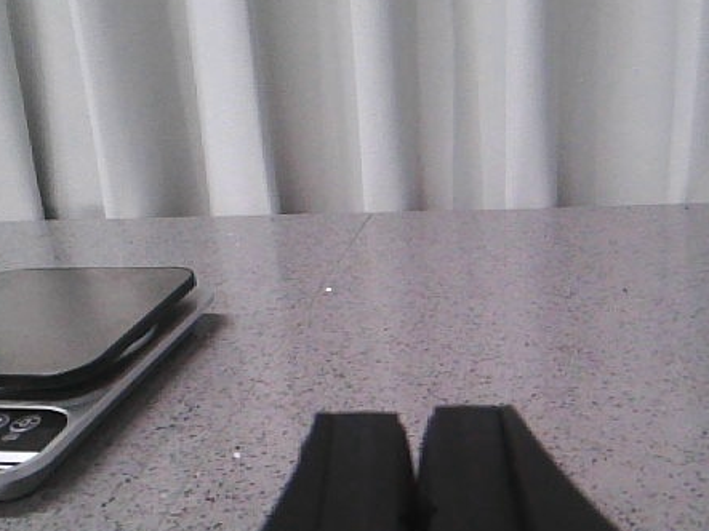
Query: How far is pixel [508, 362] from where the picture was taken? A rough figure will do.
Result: 41 centimetres
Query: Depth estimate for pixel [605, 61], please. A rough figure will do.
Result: 67 centimetres
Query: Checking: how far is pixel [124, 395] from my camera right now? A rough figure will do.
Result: 38 centimetres
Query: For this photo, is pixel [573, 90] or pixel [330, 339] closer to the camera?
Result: pixel [330, 339]
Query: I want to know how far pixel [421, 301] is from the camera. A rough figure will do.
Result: 50 centimetres
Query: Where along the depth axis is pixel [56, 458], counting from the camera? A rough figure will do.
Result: 33 centimetres
